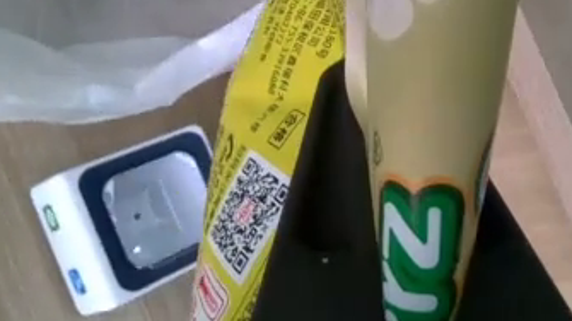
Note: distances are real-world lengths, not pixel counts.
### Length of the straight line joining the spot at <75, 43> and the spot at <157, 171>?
11.9cm

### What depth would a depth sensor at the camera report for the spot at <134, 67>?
43.3cm

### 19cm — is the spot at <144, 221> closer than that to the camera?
Nope

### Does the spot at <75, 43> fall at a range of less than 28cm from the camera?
Nope

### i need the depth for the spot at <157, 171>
46.0cm

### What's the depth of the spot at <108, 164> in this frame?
44.0cm

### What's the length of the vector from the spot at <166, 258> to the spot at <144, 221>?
3.4cm

